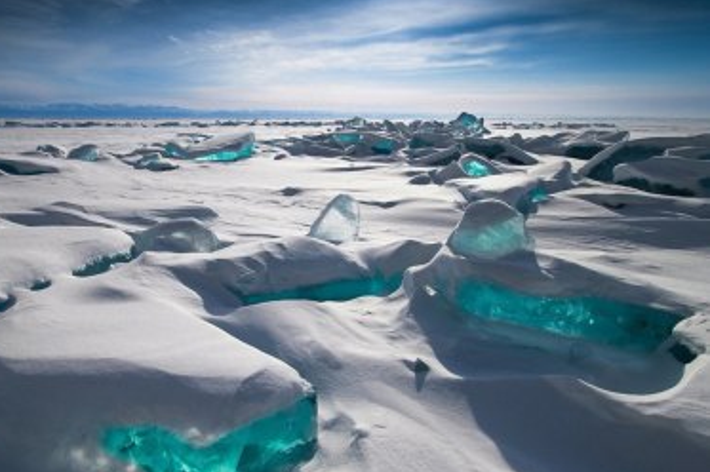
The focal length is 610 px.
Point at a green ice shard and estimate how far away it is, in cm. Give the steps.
Position in the image: (570, 314)
Opposite edges: (455, 295), (670, 332)
Size in the image = √((670 − 455)² + (332 − 295)²) = 218 px
Real size ≈ 88.5 cm
Depth = focal length × real size ÷ size in the image = 610 × 88.5 ÷ 218 = 247.6 cm
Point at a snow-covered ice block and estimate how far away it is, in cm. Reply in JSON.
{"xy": [134, 396], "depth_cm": 163.3}
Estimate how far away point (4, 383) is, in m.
1.71
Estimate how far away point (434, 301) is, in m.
2.67
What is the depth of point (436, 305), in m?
2.65
